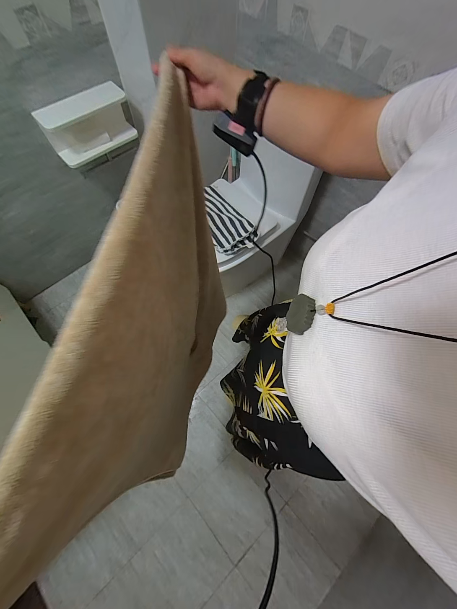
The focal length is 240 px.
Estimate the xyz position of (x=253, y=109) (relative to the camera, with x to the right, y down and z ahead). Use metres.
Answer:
(0.038, -0.296, 0.370)

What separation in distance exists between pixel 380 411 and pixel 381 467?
31 mm

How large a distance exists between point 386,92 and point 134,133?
3.071 ft

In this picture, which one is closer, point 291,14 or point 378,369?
point 378,369

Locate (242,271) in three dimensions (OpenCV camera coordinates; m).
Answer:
(0.081, -0.195, 1.449)

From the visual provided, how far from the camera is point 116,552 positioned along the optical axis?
3.266 feet

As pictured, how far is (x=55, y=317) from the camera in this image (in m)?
1.374

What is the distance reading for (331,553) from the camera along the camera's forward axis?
1.013 m

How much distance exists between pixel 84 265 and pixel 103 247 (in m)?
1.396

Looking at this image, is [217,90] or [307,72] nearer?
[217,90]

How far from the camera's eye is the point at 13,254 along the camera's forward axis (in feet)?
3.752

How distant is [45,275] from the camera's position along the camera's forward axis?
1338 millimetres

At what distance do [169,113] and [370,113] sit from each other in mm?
277

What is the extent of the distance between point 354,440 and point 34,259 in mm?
1548

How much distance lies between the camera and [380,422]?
150mm

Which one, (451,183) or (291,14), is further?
(291,14)

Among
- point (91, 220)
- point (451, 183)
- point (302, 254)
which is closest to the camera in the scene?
point (451, 183)

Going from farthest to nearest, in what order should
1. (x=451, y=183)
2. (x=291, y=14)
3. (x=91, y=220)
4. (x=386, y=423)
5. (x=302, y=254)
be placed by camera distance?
(x=302, y=254) > (x=91, y=220) > (x=291, y=14) > (x=451, y=183) > (x=386, y=423)

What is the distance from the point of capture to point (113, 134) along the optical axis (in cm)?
105.2

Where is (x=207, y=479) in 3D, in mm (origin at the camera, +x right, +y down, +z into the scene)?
(-96, 795, 1109)

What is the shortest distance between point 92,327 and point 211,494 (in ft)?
3.867

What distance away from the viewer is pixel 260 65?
3.242 feet

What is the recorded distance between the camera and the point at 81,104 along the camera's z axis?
900 millimetres
